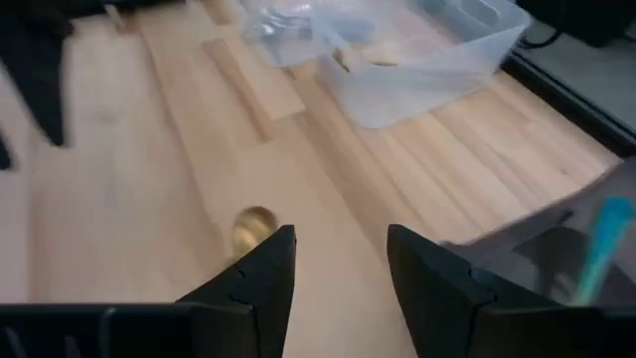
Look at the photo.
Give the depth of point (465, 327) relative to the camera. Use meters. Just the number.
0.064
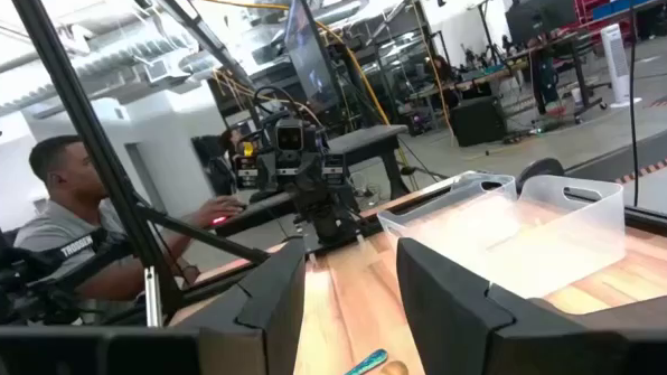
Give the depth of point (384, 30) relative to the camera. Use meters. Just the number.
4.982
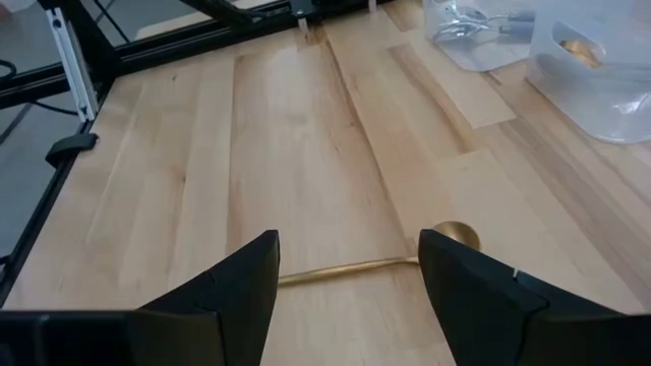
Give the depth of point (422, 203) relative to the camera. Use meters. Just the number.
0.260
